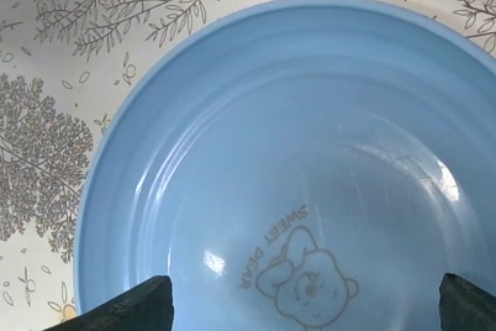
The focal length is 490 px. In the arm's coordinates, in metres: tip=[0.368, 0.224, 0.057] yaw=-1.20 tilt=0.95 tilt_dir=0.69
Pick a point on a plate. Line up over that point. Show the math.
Plate: at (334, 171)
Spot straight below the gripper: (348, 276)
Error right in the picture ≈ -0.006 m
Error up in the picture ≈ 0.041 m
Picture right, in the arm's axes = (cos(yaw), sin(yaw)) = (cos(-1.20), sin(-1.20)) = (0.362, -0.932)
Picture up, in the arm's axes = (-sin(yaw), cos(yaw)) = (0.932, 0.362)
Move = error right × picture right + error up × picture up = -0.006 × (0.362, -0.932) + 0.041 × (0.932, 0.362) = (0.036, 0.020) m
Target = tip + move = (0.368, 0.224) + (0.036, 0.020) = (0.404, 0.244) m
Length of the move = √(0.036² + 0.020²) = 0.041 m
Lined up to begin with (within 0.02 m)? 0.041 ≥ 0.02, so no
